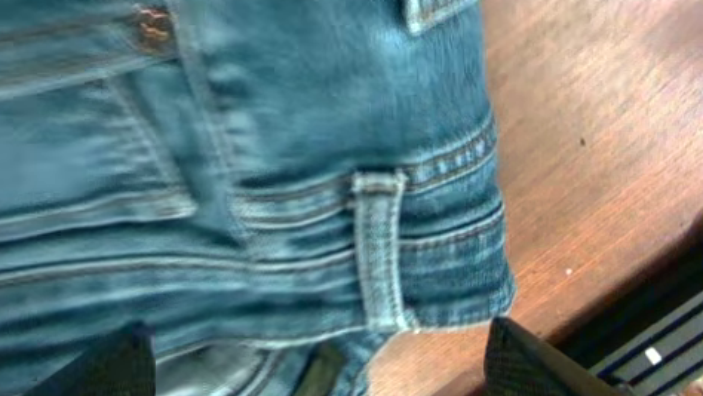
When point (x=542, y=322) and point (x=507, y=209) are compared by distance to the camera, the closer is point (x=507, y=209).
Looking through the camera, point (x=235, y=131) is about 0.15 m away.
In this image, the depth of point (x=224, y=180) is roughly 0.16 m.
